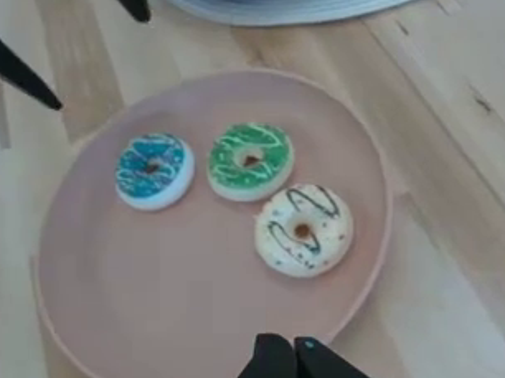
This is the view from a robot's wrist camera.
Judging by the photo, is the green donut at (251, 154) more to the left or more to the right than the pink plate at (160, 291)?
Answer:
Right
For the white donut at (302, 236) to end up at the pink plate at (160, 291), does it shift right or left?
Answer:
Left
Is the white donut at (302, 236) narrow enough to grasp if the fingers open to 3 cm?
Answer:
No
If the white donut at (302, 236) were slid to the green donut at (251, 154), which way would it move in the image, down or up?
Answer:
Up
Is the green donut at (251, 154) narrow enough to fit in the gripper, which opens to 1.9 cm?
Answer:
No
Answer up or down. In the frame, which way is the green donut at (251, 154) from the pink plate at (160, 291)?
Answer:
Up
